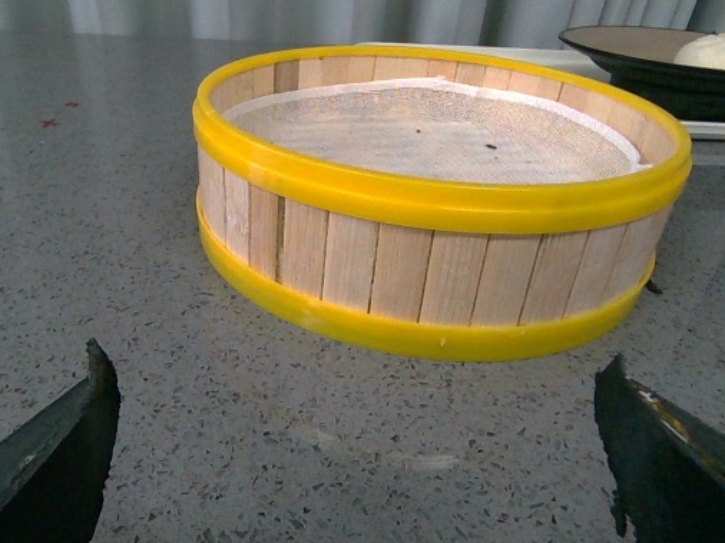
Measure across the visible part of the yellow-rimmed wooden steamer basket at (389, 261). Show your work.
Actual span ≈ 17.9 cm
Edges: (199, 173), (661, 233)
Span in pixels = sqrt((661 - 199)^2 + (233 - 173)^2) = 466 px
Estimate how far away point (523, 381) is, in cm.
19.9
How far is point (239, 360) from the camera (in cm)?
20.1
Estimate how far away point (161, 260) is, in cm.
25.5
